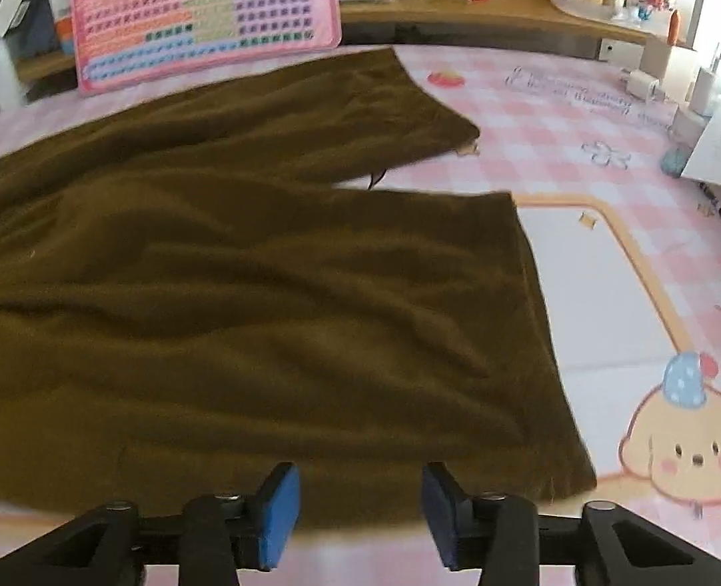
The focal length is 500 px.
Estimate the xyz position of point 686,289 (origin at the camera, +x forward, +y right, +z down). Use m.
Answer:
(0.271, 0.208, -0.009)

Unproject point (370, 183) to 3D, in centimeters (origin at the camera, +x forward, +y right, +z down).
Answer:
(34.1, 0.7, -7.7)

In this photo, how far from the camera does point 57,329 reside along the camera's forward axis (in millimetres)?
235

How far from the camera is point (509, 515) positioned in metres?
0.082

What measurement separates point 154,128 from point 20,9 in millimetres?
371

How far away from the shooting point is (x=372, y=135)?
0.368 m

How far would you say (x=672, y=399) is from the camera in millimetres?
218

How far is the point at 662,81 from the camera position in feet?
1.482

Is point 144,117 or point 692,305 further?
point 144,117

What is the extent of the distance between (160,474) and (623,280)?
0.275m

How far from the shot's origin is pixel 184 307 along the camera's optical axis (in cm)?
24.4

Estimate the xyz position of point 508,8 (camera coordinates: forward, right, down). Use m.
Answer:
(0.555, 0.190, -0.377)

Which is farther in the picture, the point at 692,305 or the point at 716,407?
the point at 692,305

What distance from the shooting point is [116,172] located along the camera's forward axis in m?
0.344

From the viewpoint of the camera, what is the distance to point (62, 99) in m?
0.521

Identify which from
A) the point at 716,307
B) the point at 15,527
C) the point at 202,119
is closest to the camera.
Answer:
the point at 15,527

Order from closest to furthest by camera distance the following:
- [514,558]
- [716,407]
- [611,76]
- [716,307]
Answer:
1. [514,558]
2. [716,407]
3. [716,307]
4. [611,76]

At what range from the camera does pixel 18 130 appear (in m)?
0.482

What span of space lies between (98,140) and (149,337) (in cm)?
21.1

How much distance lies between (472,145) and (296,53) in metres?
0.271

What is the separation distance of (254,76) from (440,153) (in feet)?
0.643

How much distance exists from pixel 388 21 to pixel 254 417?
0.515 metres

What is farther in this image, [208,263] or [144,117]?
[144,117]
